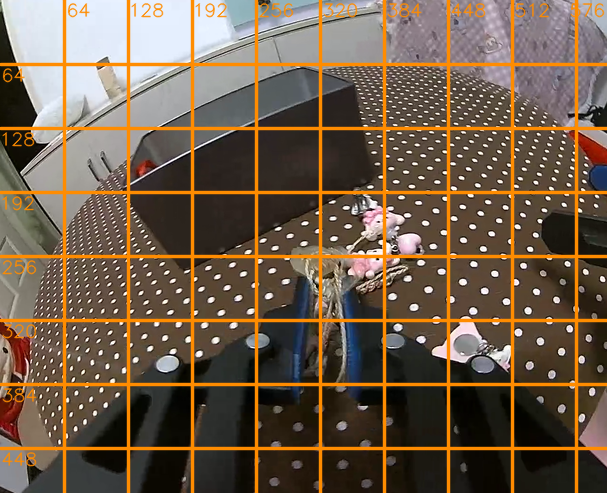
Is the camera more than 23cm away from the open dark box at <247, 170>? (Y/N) N
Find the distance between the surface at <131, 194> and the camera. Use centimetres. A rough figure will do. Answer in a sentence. The surface at <131, 194> sits about 13cm away.
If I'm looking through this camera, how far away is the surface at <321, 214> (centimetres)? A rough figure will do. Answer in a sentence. It's roughly 18cm from the lens.
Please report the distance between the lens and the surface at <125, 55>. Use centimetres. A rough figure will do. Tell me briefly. Looks like 96cm.
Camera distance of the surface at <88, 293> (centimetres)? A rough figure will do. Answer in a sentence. That's 19cm.
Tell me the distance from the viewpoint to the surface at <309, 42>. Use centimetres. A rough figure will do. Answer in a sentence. The camera is 80cm from the surface at <309, 42>.
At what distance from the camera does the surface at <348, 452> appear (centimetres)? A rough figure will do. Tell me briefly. Looks like 9cm.
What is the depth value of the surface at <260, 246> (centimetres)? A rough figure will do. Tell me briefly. Maybe 17cm.
